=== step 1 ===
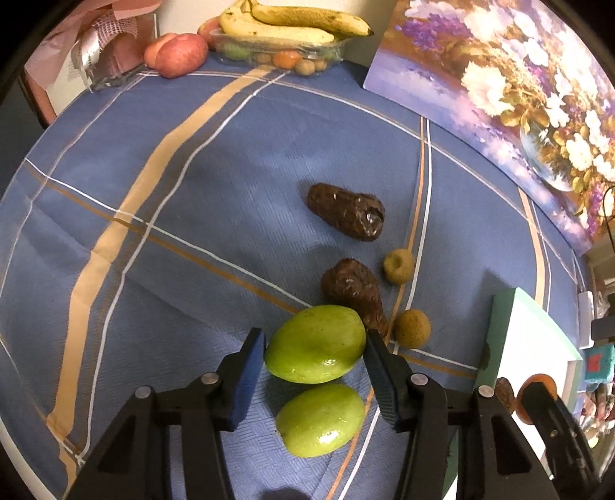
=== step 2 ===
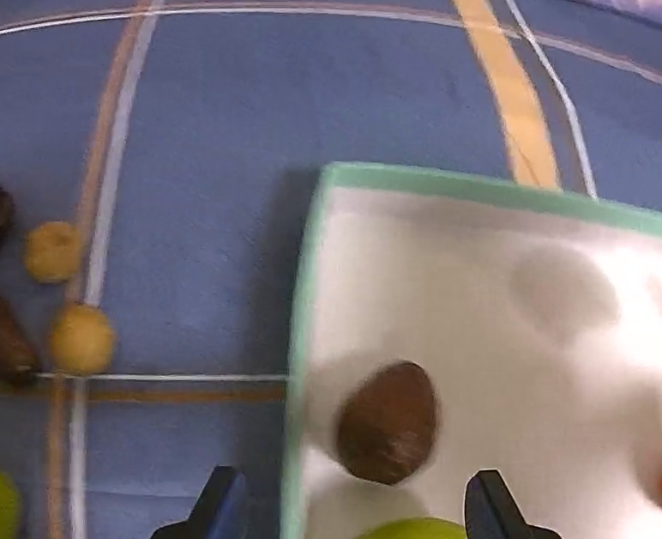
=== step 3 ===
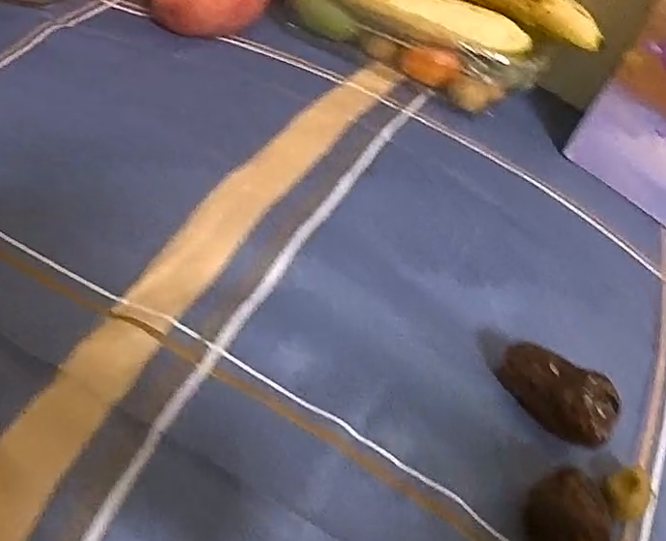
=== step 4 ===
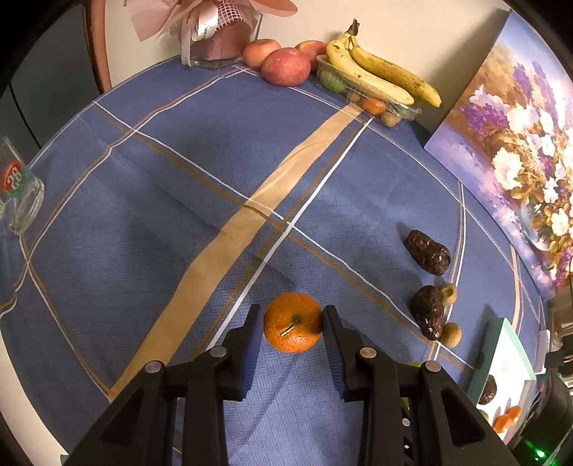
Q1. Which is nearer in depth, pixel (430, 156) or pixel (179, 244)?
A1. pixel (179, 244)

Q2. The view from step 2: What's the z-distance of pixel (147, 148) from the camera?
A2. around 9.3 in

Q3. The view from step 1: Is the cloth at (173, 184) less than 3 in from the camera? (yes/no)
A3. no

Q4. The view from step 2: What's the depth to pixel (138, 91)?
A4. around 9.9 in

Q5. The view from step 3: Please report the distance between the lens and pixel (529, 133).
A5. around 16.0 in

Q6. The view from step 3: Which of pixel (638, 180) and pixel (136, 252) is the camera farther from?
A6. pixel (638, 180)

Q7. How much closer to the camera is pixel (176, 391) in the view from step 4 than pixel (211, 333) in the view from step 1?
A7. 2.8 in

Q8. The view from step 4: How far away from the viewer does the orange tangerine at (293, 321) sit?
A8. around 4.5 in

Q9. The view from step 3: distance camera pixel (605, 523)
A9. around 7.6 in

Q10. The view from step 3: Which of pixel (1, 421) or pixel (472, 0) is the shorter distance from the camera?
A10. pixel (1, 421)

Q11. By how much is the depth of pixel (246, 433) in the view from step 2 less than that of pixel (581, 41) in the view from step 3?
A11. 6.9 in

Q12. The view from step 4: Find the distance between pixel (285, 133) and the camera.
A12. around 9.0 in

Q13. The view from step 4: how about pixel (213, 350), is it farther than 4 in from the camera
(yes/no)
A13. no

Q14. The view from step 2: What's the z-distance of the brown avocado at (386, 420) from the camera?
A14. around 6.3 in

